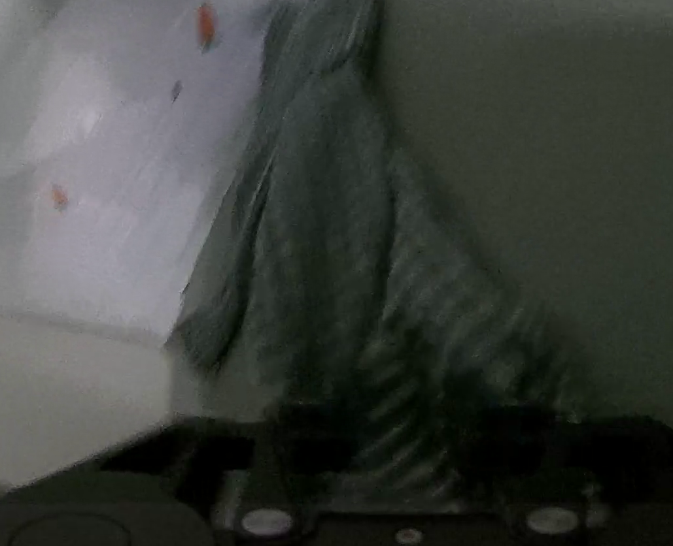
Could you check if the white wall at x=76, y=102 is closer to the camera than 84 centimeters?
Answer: Yep
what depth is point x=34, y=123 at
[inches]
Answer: 26.1 inches
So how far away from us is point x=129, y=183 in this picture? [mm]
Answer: 785 millimeters
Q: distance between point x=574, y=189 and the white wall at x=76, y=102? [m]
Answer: 0.720 meters
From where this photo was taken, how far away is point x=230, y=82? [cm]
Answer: 64.7 centimeters
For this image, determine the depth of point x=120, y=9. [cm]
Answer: 53.6 centimeters
